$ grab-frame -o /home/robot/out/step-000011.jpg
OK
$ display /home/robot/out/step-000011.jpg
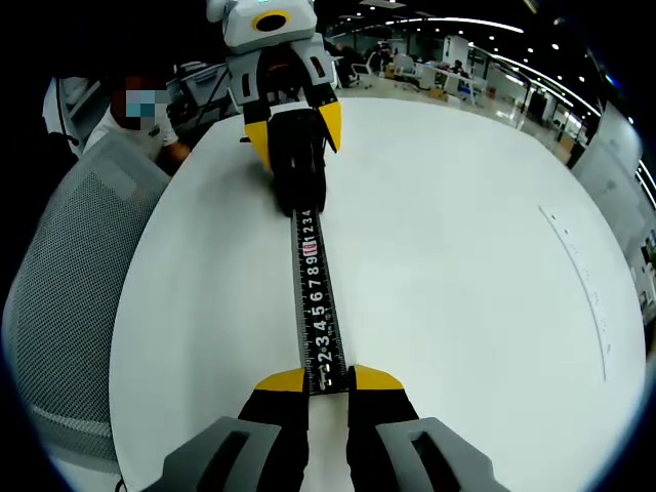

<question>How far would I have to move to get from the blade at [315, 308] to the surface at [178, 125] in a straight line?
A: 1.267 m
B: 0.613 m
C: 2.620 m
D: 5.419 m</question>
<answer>A</answer>
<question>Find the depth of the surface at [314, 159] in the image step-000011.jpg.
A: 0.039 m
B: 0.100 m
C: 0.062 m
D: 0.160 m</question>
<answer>D</answer>
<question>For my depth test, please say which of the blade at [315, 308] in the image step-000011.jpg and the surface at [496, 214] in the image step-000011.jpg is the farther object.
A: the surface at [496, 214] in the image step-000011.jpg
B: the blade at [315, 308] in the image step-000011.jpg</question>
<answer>A</answer>
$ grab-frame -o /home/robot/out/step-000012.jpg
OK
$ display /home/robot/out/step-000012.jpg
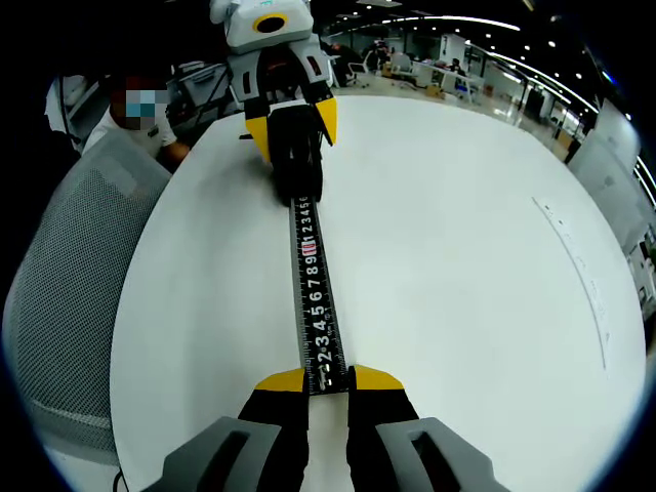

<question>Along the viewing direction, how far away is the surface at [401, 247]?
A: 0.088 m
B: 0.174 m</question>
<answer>B</answer>
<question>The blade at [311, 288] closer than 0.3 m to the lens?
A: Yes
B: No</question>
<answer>A</answer>
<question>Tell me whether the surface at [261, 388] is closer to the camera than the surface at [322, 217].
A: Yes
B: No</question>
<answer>A</answer>
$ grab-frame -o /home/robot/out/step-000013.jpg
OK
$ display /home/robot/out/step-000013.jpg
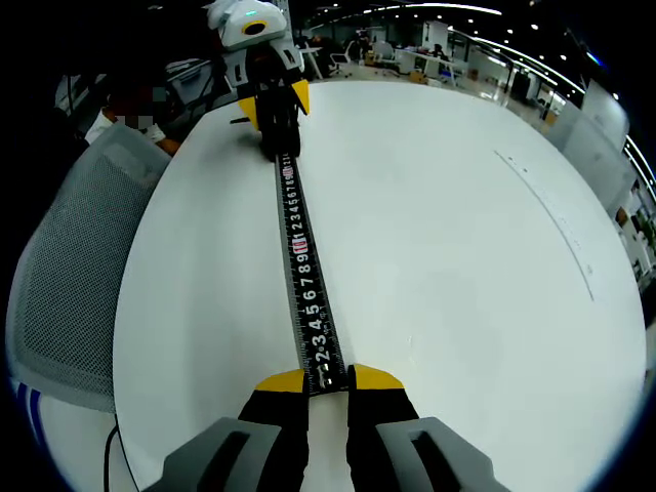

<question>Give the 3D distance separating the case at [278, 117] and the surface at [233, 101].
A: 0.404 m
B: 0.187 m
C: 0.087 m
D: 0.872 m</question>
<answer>D</answer>
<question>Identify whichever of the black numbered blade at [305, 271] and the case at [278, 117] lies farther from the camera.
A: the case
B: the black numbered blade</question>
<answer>A</answer>
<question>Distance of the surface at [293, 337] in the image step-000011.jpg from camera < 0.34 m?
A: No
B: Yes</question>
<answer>B</answer>
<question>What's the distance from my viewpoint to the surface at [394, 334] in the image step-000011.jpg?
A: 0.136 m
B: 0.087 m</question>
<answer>A</answer>
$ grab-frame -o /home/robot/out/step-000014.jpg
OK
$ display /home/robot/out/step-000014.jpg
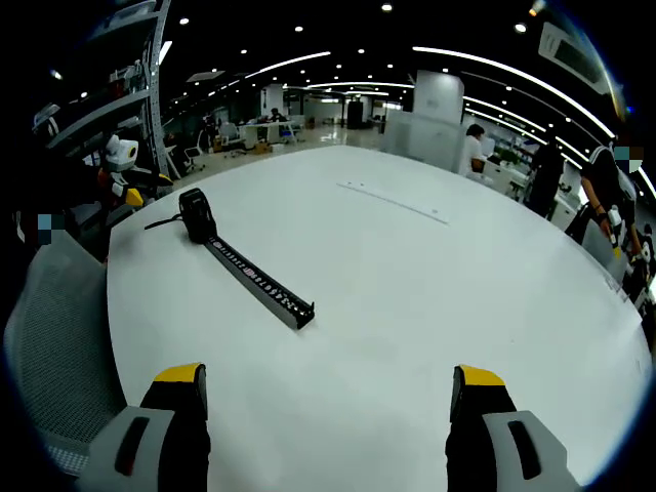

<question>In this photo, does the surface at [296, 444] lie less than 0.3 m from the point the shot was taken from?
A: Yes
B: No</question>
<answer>A</answer>
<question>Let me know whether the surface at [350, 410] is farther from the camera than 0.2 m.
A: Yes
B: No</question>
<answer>B</answer>
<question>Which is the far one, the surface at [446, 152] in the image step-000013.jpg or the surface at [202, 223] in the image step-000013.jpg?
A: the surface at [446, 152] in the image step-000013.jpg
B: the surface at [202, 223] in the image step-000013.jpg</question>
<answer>A</answer>
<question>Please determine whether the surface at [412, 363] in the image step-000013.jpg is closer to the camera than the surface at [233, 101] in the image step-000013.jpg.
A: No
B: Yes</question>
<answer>B</answer>
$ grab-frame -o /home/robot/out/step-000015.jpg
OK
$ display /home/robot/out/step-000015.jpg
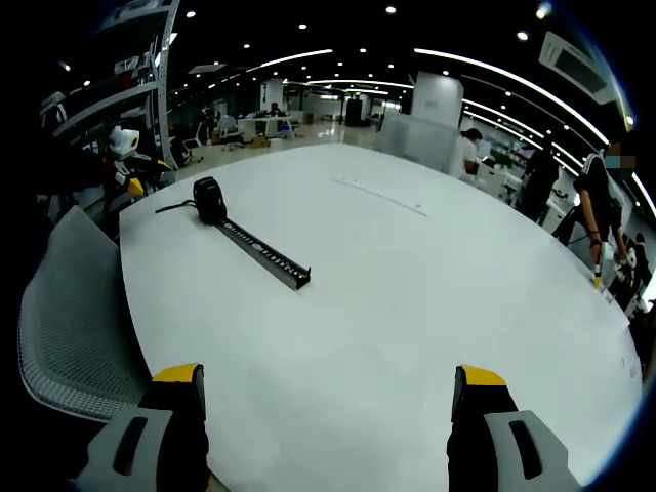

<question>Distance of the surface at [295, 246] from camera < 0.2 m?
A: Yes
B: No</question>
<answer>B</answer>
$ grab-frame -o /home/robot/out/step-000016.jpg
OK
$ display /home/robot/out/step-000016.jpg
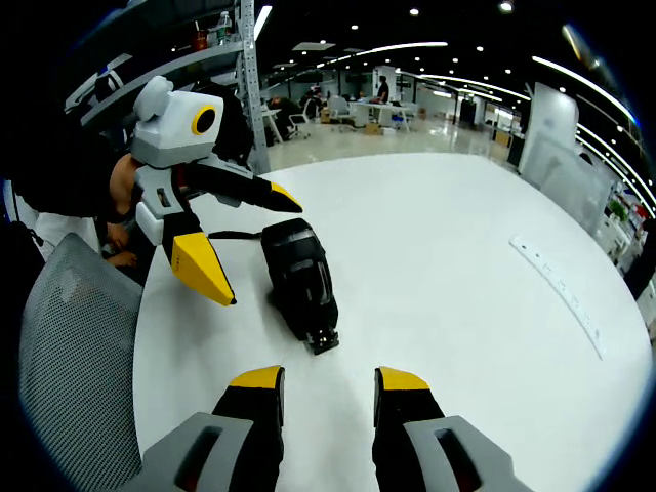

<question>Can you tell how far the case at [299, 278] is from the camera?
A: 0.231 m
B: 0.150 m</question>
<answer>B</answer>
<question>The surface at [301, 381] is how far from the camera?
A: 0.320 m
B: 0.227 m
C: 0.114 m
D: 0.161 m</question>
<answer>D</answer>
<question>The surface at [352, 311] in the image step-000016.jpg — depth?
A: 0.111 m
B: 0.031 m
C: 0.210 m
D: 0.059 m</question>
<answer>C</answer>
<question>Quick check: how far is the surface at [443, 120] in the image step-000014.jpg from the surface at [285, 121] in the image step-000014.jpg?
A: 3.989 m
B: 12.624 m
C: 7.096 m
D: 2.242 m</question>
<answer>A</answer>
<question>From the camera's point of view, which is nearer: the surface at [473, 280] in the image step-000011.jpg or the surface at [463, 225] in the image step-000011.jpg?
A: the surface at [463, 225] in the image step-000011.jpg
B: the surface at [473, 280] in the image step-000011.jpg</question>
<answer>B</answer>
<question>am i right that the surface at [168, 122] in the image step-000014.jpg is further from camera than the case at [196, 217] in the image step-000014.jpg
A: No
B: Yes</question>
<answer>B</answer>
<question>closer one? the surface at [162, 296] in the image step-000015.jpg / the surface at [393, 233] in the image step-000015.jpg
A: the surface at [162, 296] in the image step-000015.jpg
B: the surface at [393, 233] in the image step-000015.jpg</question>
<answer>A</answer>
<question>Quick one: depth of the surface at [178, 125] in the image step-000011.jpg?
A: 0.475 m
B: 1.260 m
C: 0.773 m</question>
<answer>C</answer>
